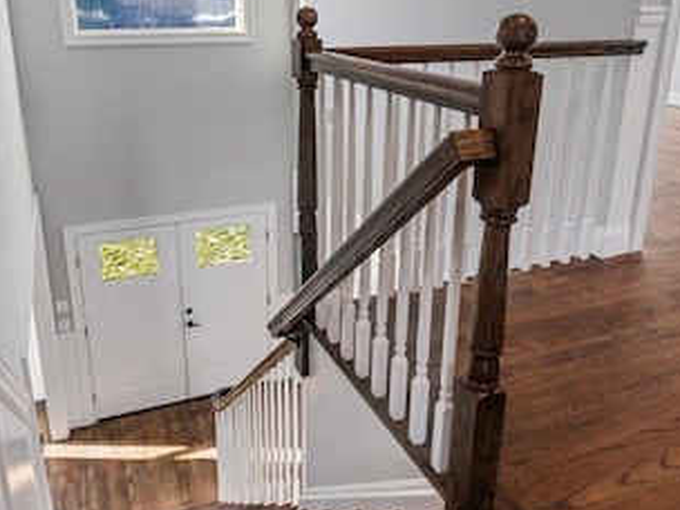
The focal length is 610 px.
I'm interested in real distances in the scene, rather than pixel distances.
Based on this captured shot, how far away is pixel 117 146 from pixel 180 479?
2.89 meters

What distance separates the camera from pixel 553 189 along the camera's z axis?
2.50m

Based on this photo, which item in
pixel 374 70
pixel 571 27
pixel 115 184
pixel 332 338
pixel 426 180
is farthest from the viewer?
pixel 115 184

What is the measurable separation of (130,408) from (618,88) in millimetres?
5320

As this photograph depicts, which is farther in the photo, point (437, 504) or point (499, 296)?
point (437, 504)

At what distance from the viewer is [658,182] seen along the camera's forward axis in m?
4.12

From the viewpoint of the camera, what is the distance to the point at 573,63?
2314 millimetres

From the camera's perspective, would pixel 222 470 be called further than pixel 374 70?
Yes

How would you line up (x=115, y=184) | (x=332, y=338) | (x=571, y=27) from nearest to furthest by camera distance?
(x=332, y=338)
(x=571, y=27)
(x=115, y=184)

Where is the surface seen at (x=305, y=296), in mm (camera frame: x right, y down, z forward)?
(-120, 130, 2086)

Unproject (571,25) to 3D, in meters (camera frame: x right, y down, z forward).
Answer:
(1.04, -1.04, 2.70)

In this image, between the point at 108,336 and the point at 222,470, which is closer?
the point at 222,470

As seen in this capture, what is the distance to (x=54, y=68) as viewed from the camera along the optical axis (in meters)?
4.92

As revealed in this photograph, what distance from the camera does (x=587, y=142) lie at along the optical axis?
258 centimetres

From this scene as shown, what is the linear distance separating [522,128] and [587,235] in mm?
1726

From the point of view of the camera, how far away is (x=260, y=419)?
10.4ft

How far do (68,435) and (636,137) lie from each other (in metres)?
5.41

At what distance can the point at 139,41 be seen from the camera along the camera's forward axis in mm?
5152

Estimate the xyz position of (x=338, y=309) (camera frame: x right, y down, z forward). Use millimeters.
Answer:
(-7, 171, 2058)

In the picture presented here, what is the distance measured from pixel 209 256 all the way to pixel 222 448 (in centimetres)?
262

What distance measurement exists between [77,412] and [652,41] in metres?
5.57

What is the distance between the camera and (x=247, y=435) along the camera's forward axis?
3355 mm

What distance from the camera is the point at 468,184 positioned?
1.33 metres
